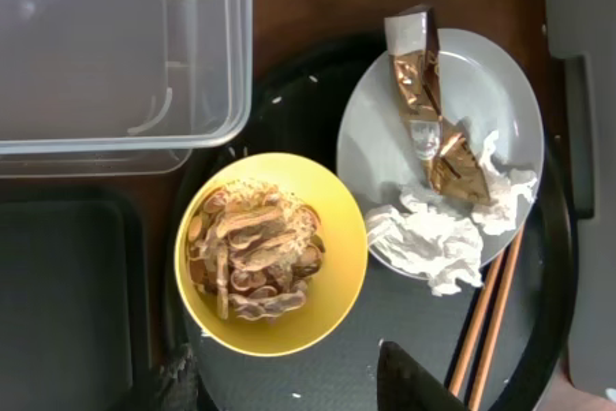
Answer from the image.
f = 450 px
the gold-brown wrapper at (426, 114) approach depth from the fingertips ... 23.0 cm
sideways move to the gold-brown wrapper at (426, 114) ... right: 9.4 cm
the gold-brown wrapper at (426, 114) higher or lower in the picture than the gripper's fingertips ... higher
